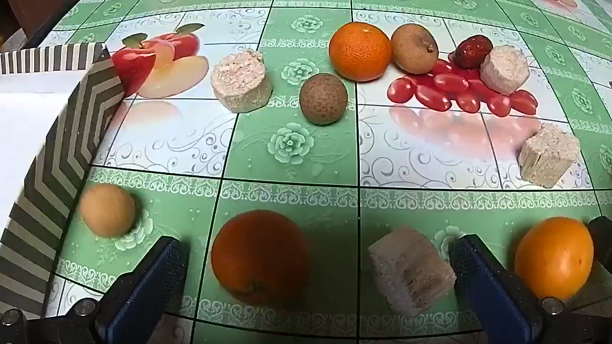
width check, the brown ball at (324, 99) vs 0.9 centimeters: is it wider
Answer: yes
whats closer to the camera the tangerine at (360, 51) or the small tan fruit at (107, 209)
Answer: It looks like the small tan fruit is nearer.
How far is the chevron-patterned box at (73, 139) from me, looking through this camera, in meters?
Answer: Roughly 0.117 meters.
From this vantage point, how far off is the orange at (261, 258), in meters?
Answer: It's 0.089 meters away.
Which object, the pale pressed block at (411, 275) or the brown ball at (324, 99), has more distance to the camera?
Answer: Farther: the brown ball
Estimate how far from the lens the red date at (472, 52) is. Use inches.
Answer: The depth is 6.3 inches.
